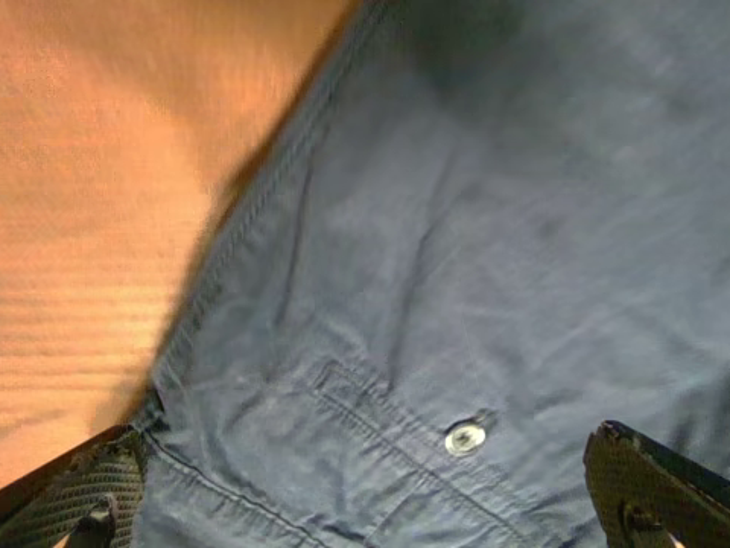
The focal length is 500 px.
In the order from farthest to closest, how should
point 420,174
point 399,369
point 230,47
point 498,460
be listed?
point 498,460 > point 399,369 > point 420,174 > point 230,47

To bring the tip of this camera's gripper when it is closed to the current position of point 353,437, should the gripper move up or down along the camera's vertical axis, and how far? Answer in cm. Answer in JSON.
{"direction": "down", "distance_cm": 3.9}

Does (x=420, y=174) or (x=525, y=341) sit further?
(x=525, y=341)

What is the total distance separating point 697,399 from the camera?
232 mm

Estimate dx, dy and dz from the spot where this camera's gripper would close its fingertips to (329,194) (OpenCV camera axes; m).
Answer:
(-0.013, -0.063, 0.086)

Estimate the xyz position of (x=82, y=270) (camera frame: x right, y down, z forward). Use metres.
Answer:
(-0.103, -0.001, 0.180)

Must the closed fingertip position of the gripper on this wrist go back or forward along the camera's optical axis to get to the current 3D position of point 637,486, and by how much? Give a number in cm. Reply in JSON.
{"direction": "back", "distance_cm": 1.7}

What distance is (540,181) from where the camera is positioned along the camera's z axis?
189mm

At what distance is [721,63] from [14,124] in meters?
0.25

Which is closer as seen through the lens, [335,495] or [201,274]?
[201,274]

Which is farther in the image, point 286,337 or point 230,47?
point 286,337

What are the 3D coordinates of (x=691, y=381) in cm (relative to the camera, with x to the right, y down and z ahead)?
(15.4, 5.1, 23.0)

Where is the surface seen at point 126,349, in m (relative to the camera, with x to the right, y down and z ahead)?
(-0.093, 0.029, 0.193)

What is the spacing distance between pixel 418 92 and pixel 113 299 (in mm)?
136

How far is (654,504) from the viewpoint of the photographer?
7.4 centimetres

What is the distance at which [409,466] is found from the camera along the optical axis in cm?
22.8

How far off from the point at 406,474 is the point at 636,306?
0.417 ft

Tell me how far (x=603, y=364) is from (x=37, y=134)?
24.0 cm

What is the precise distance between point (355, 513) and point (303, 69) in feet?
0.64

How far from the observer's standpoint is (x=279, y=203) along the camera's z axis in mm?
180

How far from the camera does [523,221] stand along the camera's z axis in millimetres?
194

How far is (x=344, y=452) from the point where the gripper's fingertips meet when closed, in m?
0.13

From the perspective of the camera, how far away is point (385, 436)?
0.22 metres

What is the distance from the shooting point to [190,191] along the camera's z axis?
17.5cm

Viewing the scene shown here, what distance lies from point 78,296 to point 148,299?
25 mm

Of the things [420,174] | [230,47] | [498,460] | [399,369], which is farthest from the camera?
[498,460]

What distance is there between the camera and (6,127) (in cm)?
16.2
